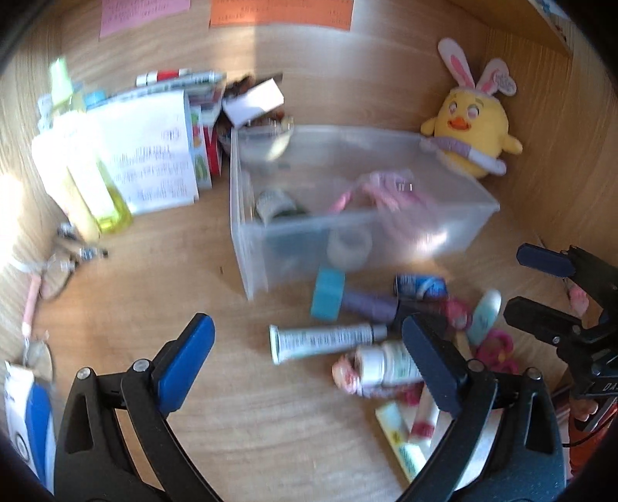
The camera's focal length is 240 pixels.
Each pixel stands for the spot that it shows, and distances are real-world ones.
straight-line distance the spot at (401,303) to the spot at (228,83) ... 14.0 inches
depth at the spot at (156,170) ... 8.3 inches
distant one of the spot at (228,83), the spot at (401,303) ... the spot at (228,83)
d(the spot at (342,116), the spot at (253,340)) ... 14.7 inches
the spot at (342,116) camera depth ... 14.3 inches
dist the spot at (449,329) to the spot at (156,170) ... 12.9 inches
